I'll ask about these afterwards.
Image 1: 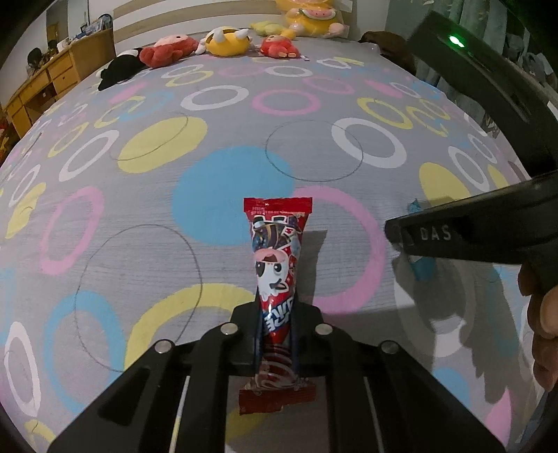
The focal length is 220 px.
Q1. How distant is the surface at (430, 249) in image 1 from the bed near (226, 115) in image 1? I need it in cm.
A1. 26.1 cm

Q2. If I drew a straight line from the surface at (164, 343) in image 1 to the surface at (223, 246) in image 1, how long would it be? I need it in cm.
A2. 8.6 cm

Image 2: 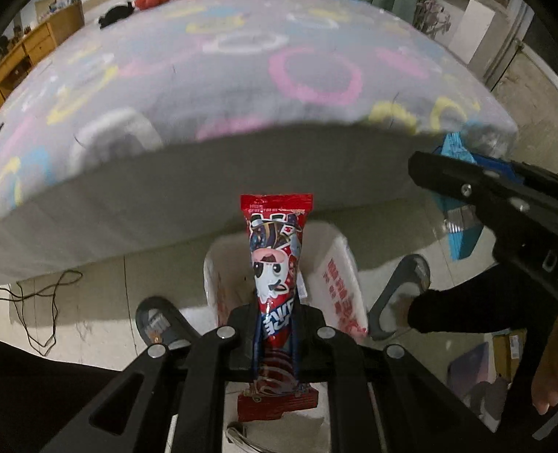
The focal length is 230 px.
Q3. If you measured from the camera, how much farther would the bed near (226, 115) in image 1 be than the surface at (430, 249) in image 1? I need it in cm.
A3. 14.5 cm

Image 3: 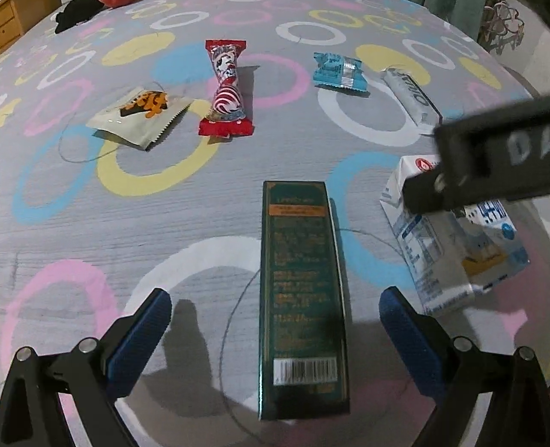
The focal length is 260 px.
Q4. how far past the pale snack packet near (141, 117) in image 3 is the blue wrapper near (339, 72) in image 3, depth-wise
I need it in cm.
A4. 4.1 cm

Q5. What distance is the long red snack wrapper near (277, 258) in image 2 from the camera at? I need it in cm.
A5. 10.0 cm

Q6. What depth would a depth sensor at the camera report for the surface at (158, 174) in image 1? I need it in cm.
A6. 17.6 cm

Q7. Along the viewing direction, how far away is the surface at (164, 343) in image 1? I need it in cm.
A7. 6.4 cm

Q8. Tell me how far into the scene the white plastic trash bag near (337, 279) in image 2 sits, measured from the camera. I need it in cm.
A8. 38.1 cm

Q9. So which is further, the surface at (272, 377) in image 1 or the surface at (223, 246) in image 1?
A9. the surface at (223, 246) in image 1

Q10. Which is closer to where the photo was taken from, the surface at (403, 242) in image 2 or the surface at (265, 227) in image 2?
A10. the surface at (265, 227) in image 2

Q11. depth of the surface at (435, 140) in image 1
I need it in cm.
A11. 26.8 cm

